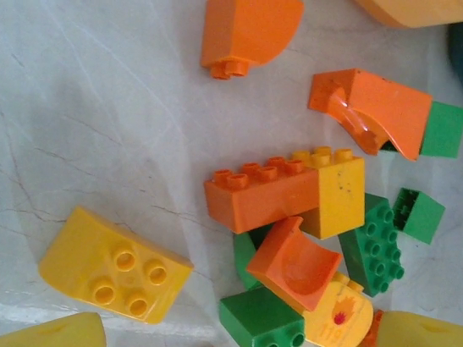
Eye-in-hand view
Comparing the yellow block at (x=101, y=264) with the green block at (x=372, y=253), the object farther away from the gripper's fingertips is the green block.
To bring the green brick at (x=418, y=213) to the horizontal middle of the image, push it to the left.
the depth move for the yellow block at (x=101, y=264) to reach the green brick at (x=418, y=213), relative to the camera, is farther
